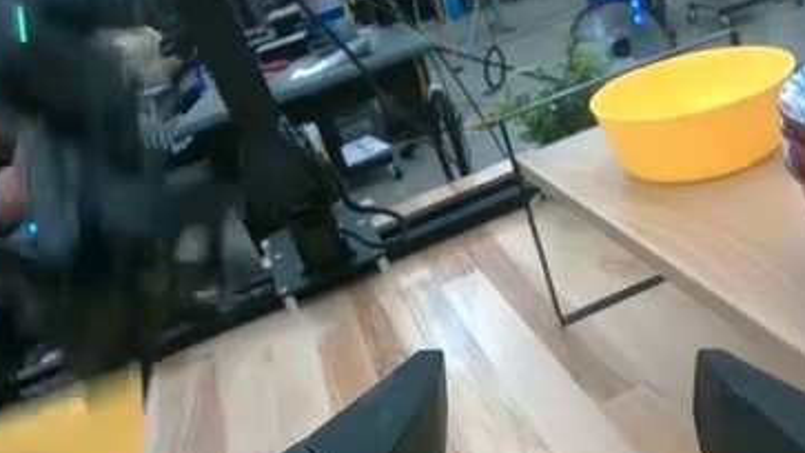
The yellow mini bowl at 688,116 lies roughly 11.9 in from the fingertips.
